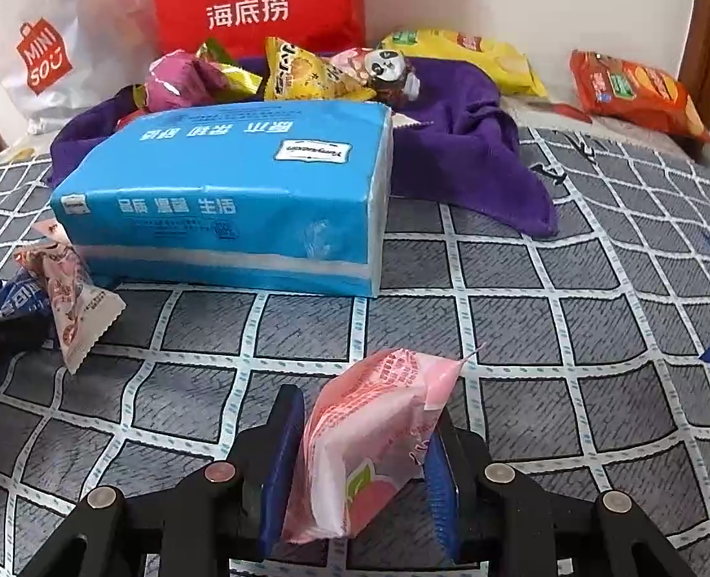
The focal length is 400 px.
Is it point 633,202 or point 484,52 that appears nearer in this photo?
point 633,202

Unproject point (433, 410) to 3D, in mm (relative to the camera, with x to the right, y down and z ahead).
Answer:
(19, 29, 91)

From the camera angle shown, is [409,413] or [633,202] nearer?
[409,413]

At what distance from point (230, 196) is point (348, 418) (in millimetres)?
89

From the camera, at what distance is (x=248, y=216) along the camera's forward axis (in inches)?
5.51

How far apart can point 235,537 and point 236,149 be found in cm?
13.4

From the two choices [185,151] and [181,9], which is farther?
[181,9]

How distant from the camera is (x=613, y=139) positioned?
306mm

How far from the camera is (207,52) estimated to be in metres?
0.304

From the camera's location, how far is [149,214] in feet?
0.476

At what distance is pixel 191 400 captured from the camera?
135mm

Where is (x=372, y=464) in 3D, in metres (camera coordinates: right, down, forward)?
(0.004, 0.041, 0.087)

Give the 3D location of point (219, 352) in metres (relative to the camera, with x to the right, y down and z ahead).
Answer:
(-0.054, 0.025, 0.151)

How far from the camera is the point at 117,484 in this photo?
10.4 cm

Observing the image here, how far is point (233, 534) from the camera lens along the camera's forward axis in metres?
0.062

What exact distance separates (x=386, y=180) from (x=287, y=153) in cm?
4.4

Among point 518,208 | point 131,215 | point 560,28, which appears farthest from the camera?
point 560,28

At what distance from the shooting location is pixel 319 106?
0.172 m

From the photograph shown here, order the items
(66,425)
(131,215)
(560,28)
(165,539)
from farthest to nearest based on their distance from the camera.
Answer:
(560,28), (131,215), (66,425), (165,539)

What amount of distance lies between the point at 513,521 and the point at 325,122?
155 millimetres

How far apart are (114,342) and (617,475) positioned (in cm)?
20.7

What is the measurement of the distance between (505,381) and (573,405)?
2.9 cm

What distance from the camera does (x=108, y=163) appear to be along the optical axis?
154 millimetres
